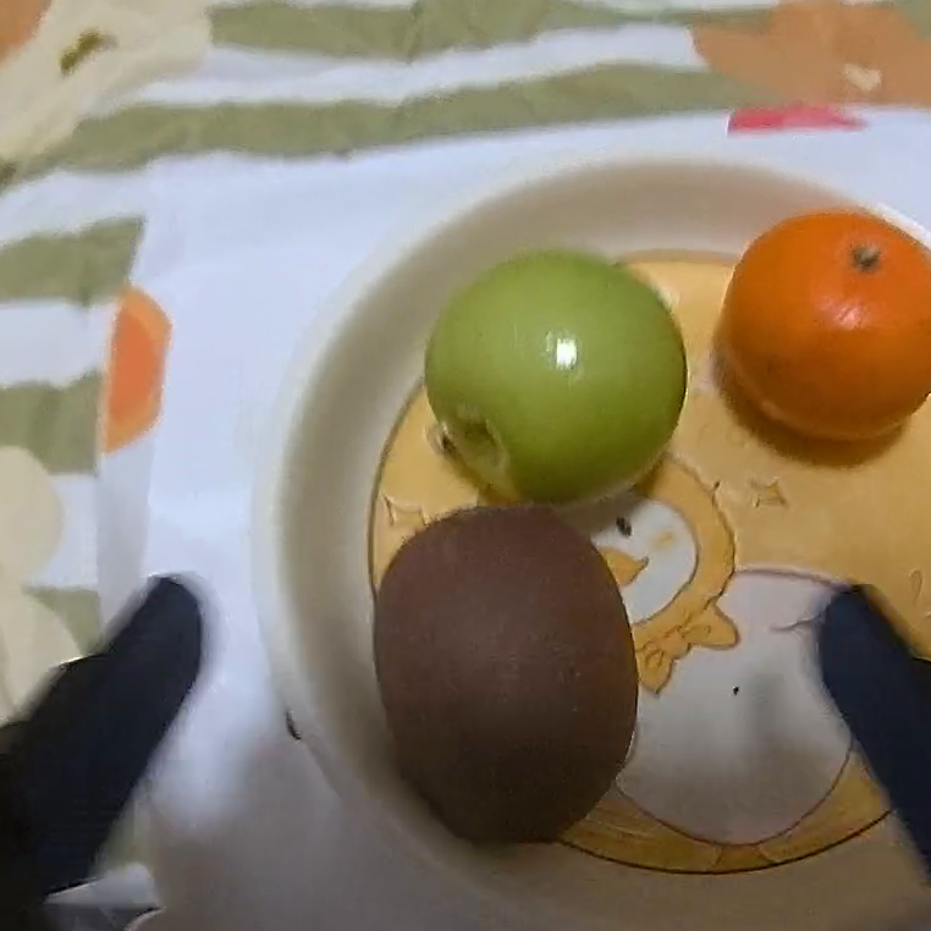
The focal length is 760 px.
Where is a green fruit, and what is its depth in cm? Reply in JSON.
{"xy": [555, 368], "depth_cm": 14.1}
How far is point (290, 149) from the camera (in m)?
0.54
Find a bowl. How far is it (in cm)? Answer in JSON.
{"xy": [745, 836], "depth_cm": 13.0}
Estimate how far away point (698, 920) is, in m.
0.11
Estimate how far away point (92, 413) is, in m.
0.42
